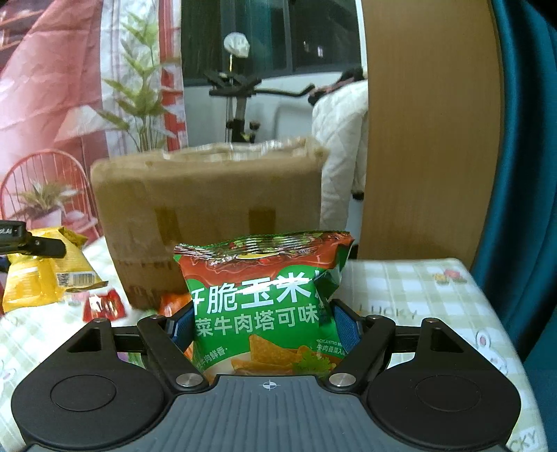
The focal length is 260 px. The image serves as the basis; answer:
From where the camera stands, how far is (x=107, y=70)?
74.4cm

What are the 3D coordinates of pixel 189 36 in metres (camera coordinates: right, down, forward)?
(-0.584, -1.493, 1.392)

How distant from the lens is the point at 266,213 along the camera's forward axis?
268mm

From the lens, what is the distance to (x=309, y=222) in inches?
10.61

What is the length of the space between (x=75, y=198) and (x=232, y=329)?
3.590 feet

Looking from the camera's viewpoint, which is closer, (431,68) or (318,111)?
(431,68)

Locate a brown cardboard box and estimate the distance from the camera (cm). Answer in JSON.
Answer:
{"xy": [209, 216], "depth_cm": 27.7}

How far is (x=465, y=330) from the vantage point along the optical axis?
289 millimetres

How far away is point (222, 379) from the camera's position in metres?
0.057

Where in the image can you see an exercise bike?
(240, 101)

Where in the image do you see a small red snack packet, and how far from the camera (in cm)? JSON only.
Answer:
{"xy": [104, 306], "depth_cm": 35.7}

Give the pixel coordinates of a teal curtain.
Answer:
(526, 174)

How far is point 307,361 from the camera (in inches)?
4.16

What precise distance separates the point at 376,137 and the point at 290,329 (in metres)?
0.578

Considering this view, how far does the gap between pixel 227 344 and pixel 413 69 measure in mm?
619

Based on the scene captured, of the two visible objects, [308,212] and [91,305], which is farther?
[91,305]

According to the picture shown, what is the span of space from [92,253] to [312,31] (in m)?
1.623

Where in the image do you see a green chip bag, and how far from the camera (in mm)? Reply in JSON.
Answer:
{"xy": [258, 296], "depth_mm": 117}

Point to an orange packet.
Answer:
(171, 303)

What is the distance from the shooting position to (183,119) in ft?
3.635

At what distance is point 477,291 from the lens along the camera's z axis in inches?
14.20

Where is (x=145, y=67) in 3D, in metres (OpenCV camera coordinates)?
(-0.551, -0.767, 0.863)

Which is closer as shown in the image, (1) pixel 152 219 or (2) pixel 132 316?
(1) pixel 152 219
